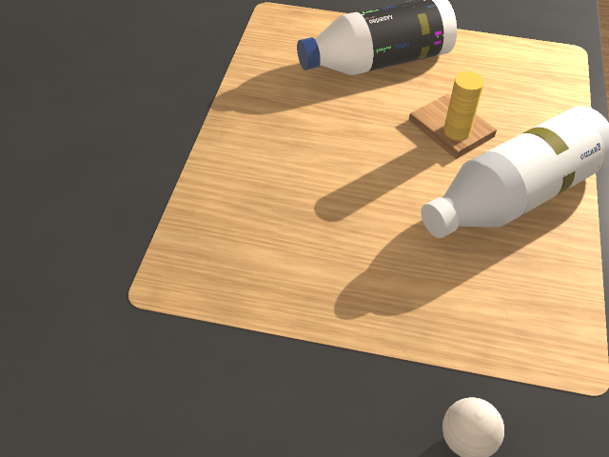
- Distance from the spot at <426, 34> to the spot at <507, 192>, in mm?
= 223
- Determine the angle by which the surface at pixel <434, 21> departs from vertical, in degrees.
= 48
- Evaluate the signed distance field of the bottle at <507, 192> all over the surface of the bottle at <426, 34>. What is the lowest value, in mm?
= 142
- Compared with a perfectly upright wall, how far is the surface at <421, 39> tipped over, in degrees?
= 19
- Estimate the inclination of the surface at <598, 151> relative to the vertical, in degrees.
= 32
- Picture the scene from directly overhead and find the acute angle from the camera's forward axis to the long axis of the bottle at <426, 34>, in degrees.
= 67
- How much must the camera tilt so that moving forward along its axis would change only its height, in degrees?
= 40
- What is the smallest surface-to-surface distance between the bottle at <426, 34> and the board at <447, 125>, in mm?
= 52
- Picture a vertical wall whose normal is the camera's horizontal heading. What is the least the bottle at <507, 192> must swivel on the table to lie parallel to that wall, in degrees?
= 34
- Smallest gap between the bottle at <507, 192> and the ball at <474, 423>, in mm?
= 138
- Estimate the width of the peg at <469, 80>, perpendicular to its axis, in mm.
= 25
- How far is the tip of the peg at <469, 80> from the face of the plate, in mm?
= 60
